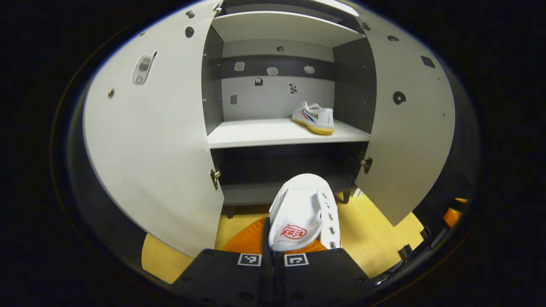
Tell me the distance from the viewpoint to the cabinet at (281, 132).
Roughly 356 mm.

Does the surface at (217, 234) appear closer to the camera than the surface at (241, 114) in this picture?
Yes.

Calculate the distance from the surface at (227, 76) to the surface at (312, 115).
Roughly 380 mm.

